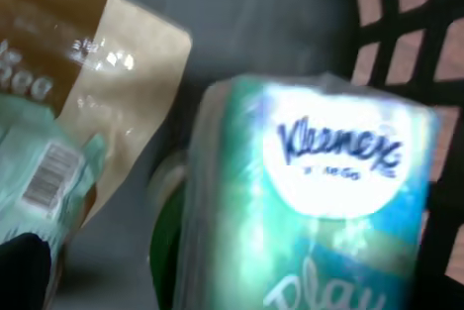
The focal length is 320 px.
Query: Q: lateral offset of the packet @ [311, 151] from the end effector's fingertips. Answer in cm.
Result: right: 2.1 centimeters
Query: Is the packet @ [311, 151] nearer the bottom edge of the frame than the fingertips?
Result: no
